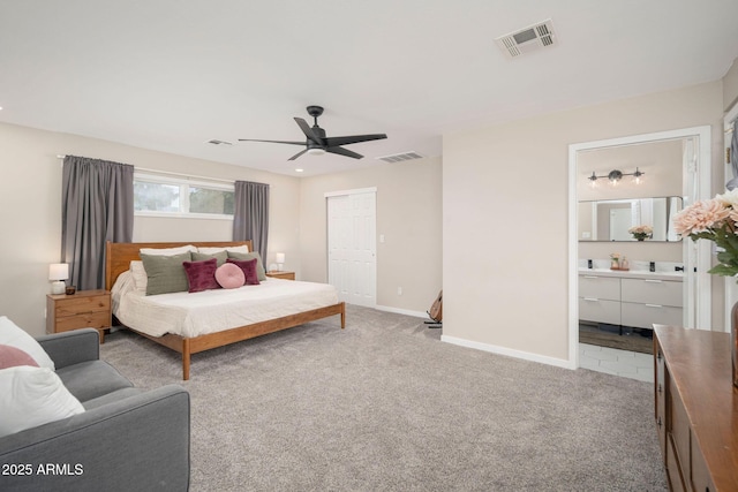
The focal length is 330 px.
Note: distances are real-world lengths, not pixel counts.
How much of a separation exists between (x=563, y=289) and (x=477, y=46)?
2290 mm

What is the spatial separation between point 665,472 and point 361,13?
2.82 meters

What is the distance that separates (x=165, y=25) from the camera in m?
1.93

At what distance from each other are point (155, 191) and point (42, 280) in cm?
164

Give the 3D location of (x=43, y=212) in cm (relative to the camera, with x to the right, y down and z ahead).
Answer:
(-373, -38, 381)

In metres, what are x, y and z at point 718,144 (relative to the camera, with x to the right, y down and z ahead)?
(2.66, -0.77, 2.54)

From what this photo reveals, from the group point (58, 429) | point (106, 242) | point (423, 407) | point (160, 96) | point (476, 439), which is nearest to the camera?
point (58, 429)

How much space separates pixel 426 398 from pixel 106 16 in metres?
3.16

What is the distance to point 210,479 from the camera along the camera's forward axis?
1.66 metres

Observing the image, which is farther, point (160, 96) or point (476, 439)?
point (160, 96)

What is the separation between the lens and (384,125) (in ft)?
11.9

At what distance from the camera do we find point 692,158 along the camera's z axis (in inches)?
108

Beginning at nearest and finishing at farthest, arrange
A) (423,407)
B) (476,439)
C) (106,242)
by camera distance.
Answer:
(476,439)
(423,407)
(106,242)

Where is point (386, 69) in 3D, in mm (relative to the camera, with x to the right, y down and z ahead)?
(131, -1295, 2445)

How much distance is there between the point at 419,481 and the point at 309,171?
17.3ft

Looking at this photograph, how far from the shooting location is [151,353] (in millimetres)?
3467

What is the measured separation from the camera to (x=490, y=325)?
11.8ft

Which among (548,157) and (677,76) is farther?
(548,157)

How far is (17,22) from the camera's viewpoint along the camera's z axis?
75.1 inches

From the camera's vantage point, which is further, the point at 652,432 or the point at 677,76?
the point at 677,76

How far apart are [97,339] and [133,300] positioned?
1.75 metres

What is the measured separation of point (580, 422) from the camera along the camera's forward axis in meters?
2.20

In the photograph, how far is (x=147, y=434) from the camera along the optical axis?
1.21 meters
